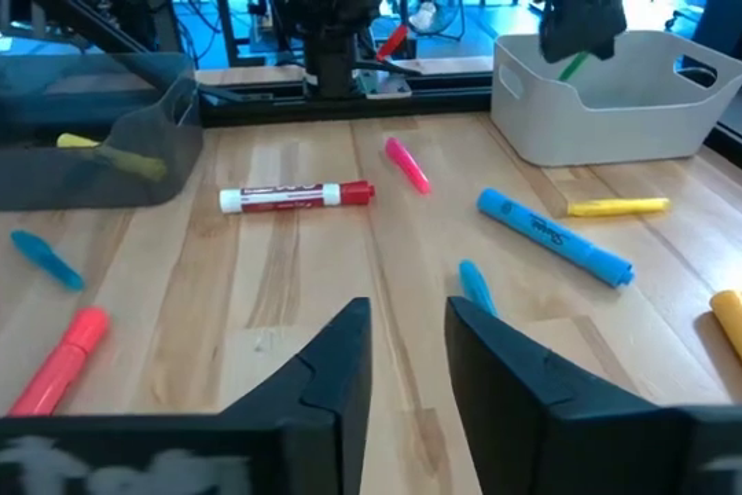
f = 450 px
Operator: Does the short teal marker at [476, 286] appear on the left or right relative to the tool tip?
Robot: right
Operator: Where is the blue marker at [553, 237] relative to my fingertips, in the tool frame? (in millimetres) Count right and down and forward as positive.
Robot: [+115, +50, +199]
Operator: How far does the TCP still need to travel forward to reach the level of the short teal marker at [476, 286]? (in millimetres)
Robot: 158
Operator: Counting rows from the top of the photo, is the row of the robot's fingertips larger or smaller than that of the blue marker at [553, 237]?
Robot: larger
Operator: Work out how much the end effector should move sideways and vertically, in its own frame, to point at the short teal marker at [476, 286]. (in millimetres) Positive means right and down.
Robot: [+54, +69]
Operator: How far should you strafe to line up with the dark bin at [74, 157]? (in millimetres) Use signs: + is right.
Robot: -232
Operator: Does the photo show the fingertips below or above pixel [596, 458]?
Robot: above
